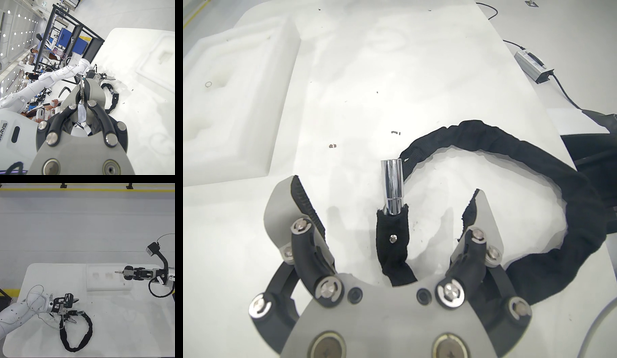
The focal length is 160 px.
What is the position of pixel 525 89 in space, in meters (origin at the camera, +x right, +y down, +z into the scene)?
(0.196, -0.135, 0.222)

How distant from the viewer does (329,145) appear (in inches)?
7.92

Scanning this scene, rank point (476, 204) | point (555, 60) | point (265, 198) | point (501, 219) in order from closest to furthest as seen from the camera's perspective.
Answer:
1. point (476, 204)
2. point (501, 219)
3. point (265, 198)
4. point (555, 60)

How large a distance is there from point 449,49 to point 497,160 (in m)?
0.214

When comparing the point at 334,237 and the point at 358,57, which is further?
the point at 358,57

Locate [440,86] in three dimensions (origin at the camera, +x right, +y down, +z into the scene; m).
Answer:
(0.073, -0.140, 0.231)

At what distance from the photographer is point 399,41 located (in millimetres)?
277

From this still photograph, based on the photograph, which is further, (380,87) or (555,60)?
(555,60)

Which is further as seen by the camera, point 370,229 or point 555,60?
point 555,60

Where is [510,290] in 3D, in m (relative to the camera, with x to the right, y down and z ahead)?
(0.052, 0.047, 0.067)

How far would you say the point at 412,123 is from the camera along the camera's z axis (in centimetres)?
20.8

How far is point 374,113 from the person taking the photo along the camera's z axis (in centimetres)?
21.7

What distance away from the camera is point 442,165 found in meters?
0.184

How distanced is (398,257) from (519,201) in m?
0.140

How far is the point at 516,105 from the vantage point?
212mm

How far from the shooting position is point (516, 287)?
12.2cm

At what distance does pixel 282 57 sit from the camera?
240 millimetres

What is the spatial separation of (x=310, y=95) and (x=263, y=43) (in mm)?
136

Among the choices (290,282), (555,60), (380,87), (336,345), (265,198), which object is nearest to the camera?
(336,345)

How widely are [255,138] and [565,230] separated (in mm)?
351

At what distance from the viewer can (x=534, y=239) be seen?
150mm

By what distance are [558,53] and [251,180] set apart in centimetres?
210.4

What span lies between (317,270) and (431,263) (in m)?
0.110
